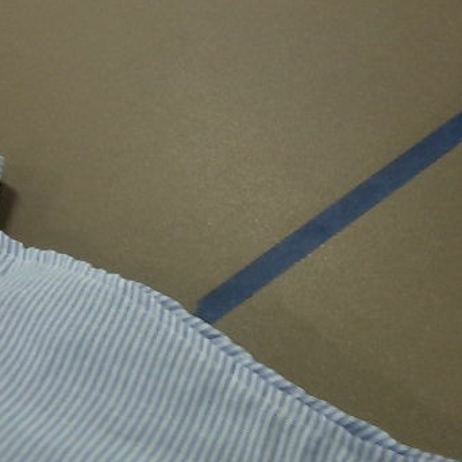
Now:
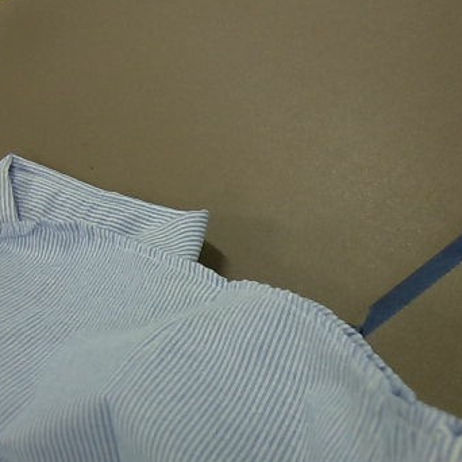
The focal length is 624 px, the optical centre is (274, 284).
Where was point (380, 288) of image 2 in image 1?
[214, 276]
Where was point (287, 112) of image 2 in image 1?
[121, 57]
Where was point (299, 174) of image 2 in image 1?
[126, 131]
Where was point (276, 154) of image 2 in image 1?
[100, 106]
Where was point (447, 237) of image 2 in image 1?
[306, 213]
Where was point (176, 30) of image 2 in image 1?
out of view
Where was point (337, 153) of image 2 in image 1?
[177, 107]
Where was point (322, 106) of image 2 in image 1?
[165, 51]
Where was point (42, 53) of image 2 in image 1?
out of view
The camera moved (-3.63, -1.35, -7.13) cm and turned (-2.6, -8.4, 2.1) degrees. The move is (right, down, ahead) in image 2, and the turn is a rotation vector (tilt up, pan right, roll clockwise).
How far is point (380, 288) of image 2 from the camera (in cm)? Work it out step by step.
In image 1: (214, 276)
Lens distortion: small
With the camera's turn undone = (214, 276) rotated by (2.6, 8.4, -2.1) degrees = (305, 248)
Shift in x = 305 - 380 = -75 px
Pixels from centre = 305 - 274 = 31 px
Depth = (focal length * move right - pixels from centre * move ahead) / shift = (624 * (-3.63) - 31 * (-7.13)) / (-75) = (-2265.12 - (-221.03)) / (-75) = -2044.09 / (-75) = 27.3 cm
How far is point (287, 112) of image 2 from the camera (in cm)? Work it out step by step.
In image 1: (121, 57)
Lens distortion: small
With the camera's turn undone = (121, 57) rotated by (2.6, 8.4, -2.1) degrees = (205, 35)
Shift in x = 205 - 287 = -82 px
Pixels from centre = 205 - 274 = -69 px
Depth = (focal length * move right - pixels from centre * move ahead) / shift = (624 * (-3.63) - (-69) * (-7.13)) / (-82) = (-2265.12 - 491.97) / (-82) = -2757.09 / (-82) = 33.6 cm
